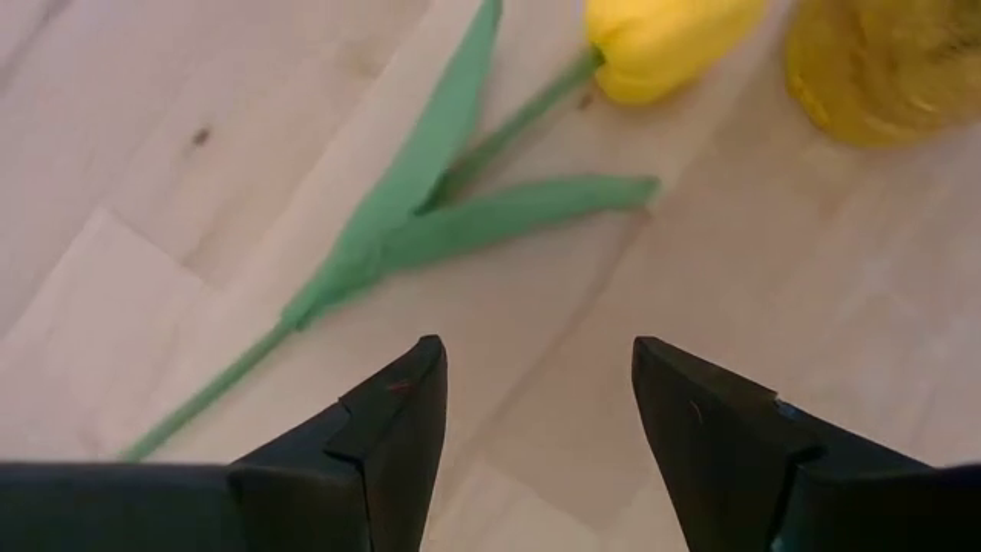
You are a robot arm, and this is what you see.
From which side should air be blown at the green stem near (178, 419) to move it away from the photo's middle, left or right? Right.
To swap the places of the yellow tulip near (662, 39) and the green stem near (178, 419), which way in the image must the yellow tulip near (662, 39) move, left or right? Left.
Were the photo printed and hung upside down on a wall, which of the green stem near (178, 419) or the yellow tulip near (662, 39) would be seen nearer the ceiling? The green stem.
